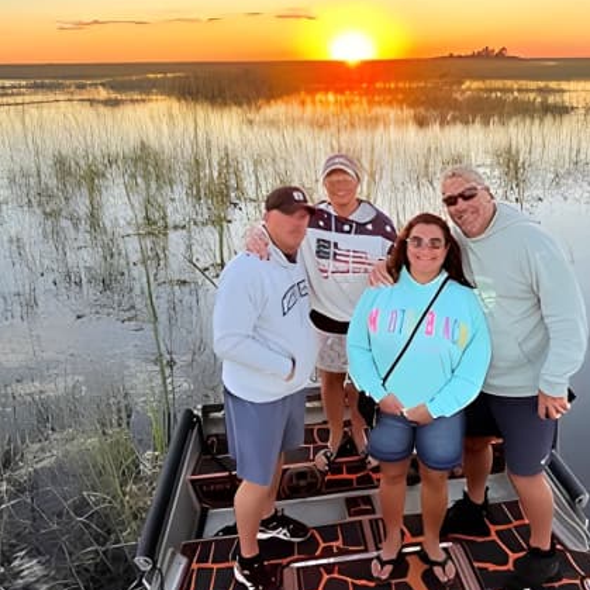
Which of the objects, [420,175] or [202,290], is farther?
[420,175]

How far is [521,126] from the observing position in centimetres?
1409

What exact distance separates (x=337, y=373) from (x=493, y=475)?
3.80ft

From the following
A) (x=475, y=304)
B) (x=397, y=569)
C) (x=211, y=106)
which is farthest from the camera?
(x=211, y=106)

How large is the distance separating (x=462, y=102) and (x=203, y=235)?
43.8 feet

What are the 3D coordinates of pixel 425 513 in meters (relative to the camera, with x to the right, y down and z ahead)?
(0.64, 1.03, 2.80)

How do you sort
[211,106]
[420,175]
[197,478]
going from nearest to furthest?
1. [197,478]
2. [420,175]
3. [211,106]

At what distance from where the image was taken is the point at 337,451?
3732 mm

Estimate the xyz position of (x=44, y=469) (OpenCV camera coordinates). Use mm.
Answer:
(-1814, 1234, 4441)

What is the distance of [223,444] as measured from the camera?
3.85 meters

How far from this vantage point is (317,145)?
12.1m

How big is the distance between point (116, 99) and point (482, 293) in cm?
2101

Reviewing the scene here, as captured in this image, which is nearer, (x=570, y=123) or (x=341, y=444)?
(x=341, y=444)

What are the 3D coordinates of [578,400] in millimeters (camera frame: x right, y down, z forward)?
(2546, 926, 4966)

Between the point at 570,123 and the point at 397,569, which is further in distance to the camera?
the point at 570,123

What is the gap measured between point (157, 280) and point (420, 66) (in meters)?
48.6

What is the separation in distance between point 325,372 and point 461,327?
1220 mm

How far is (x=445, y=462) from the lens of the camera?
8.62 ft

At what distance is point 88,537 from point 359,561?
6.14 feet

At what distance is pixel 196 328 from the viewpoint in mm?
6359

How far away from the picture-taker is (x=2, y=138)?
1291 cm

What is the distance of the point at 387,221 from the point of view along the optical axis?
10.1ft

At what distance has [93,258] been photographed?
26.1 feet
